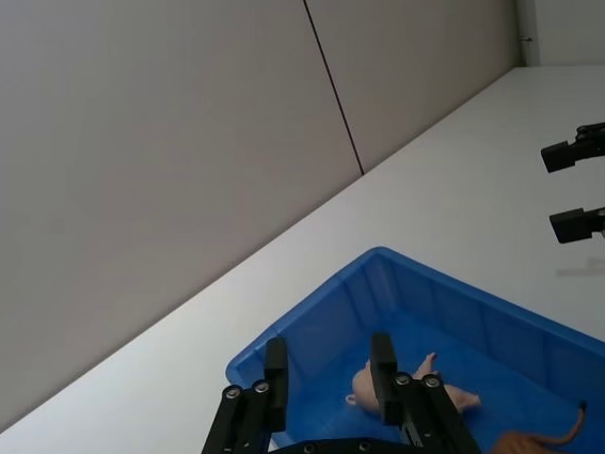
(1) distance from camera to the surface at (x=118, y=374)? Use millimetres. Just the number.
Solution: 485
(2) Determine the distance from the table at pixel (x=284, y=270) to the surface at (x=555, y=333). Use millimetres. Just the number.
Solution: 329
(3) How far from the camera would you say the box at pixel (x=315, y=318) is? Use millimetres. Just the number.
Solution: 368
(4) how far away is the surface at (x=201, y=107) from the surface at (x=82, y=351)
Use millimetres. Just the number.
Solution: 328
